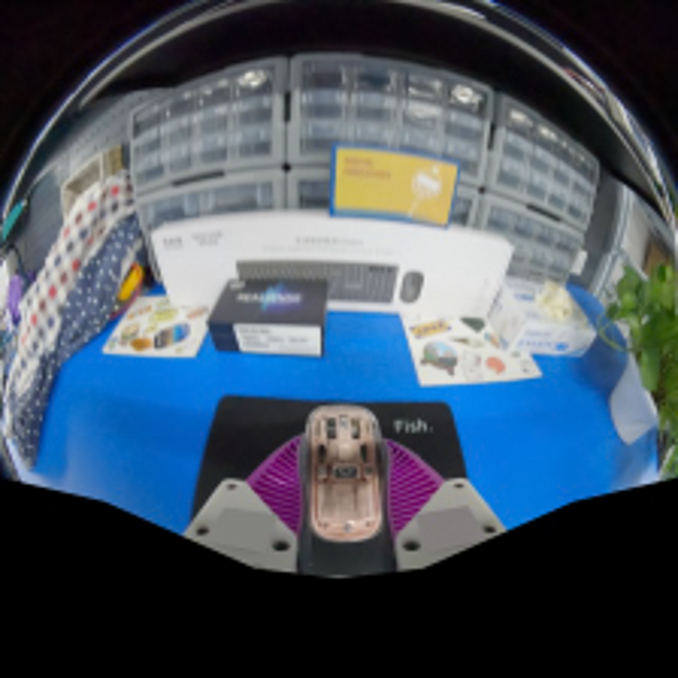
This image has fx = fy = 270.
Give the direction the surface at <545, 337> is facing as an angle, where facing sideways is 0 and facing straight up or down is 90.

0°

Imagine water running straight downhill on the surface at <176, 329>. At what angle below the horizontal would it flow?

1°

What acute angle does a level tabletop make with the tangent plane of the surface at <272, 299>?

3°

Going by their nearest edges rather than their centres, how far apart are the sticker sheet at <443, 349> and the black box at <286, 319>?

113 millimetres

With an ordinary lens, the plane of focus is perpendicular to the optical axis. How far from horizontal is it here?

46°

